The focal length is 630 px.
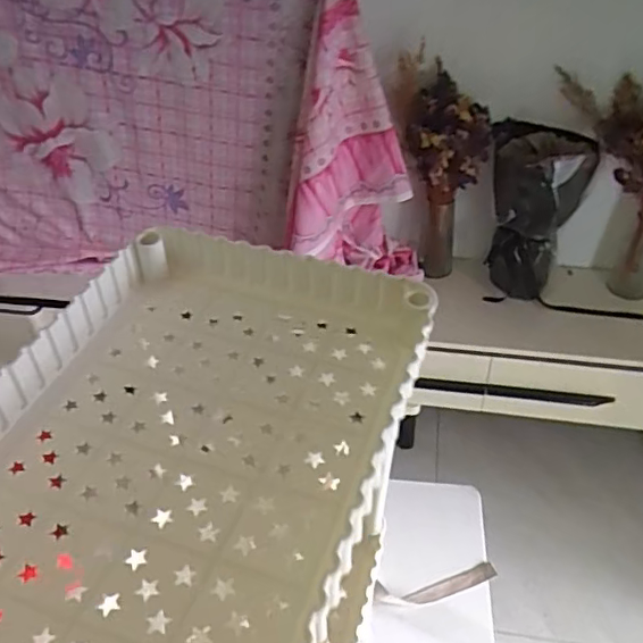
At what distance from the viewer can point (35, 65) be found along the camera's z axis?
142.8 centimetres

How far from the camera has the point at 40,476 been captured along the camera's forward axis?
0.31 metres

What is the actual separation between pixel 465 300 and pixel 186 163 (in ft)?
2.65

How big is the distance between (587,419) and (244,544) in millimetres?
1514

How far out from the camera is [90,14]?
4.332 feet

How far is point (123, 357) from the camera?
1.219 feet

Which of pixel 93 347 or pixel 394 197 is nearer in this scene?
pixel 93 347

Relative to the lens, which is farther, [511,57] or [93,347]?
[511,57]

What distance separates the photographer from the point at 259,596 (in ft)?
0.86

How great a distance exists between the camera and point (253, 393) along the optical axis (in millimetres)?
352

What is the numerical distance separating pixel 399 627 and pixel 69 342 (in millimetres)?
812

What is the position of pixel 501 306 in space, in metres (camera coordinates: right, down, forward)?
(0.472, -0.040, 1.664)

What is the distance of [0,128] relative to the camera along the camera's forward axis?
1.56 meters

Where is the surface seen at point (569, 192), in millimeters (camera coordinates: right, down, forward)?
(559, -290, 1428)

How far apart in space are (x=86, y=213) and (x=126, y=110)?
1.044 feet

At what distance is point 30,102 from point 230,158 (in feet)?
1.60

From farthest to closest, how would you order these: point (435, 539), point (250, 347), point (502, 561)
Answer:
point (502, 561) > point (435, 539) > point (250, 347)

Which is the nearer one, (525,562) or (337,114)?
(337,114)

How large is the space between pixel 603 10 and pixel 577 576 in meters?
1.29

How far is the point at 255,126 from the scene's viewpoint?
4.663 feet

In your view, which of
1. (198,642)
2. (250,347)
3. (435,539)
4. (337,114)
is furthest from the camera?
(337,114)

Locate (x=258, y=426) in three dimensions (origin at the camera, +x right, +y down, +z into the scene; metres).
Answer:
(-0.033, 0.055, 0.332)

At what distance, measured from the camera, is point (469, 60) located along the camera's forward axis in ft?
4.89
